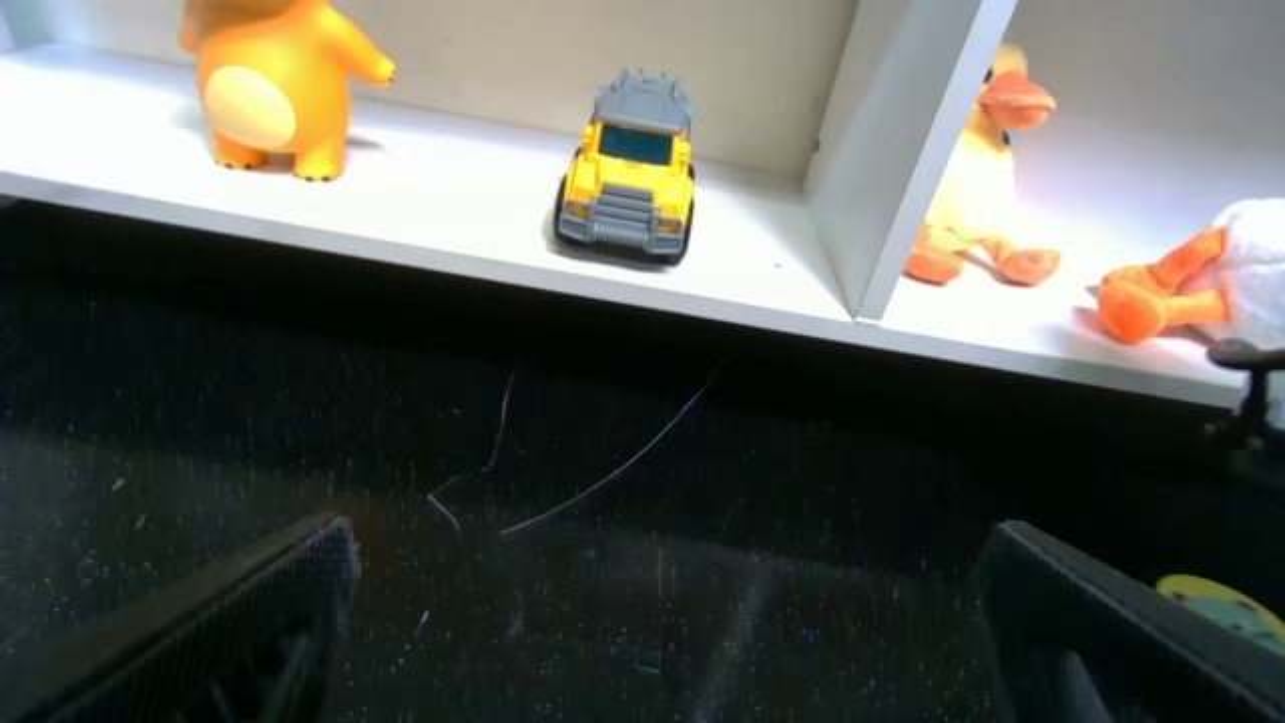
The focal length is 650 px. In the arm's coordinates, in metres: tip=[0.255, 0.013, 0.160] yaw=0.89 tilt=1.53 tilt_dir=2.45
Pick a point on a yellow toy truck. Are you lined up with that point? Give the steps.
Yellow toy truck: pixel (627, 203)
Going straight down, the gripper lands: below the picture
Error right in the picture ≈ -0.015 m
Error up in the picture ≈ 0.212 m
Picture right, in the arm's axes = (cos(yaw), sin(yaw)) = (cos(0.89), sin(0.89)) = (0.629, 0.777)
Picture up, in the arm's axes = (-sin(yaw), cos(yaw)) = (-0.777, 0.629)
Move = error right × picture right + error up × picture up = -0.015 × (0.629, 0.777) + 0.212 × (-0.777, 0.629) = (-0.174, 0.122) m
New position = tip + move = (0.255, 0.013) + (-0.174, 0.122) = (0.081, 0.135) m
Distance to move = √((-0.174)² + 0.122²) = 0.213 m
Lined up (within 0.02 m)? 0.213 ≥ 0.02, so no
